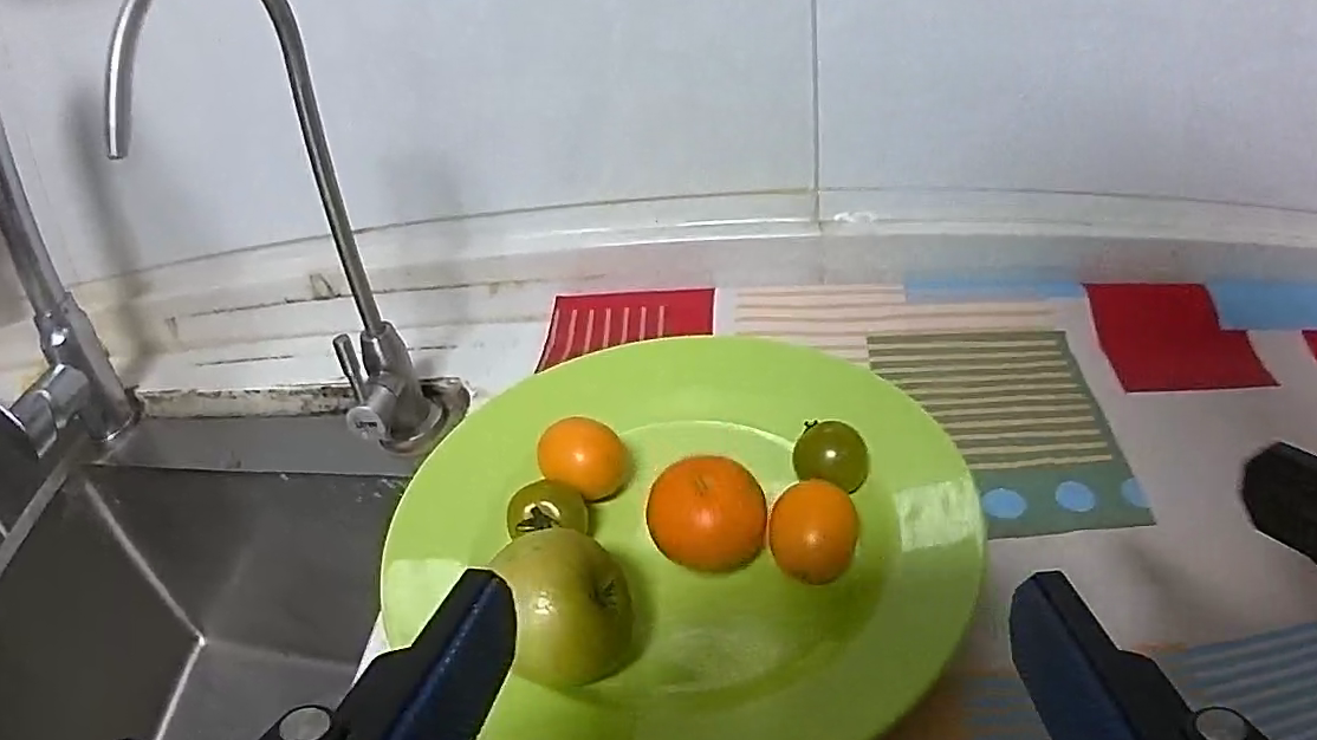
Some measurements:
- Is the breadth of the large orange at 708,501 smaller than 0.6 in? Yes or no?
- No.
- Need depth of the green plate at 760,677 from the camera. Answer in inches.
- Depth: 8.4 in.
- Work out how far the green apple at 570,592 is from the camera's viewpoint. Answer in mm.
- Roughly 194 mm.
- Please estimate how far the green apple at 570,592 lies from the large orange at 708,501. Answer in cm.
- ~5.9 cm
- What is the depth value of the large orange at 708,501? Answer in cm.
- 23.7 cm from the camera.
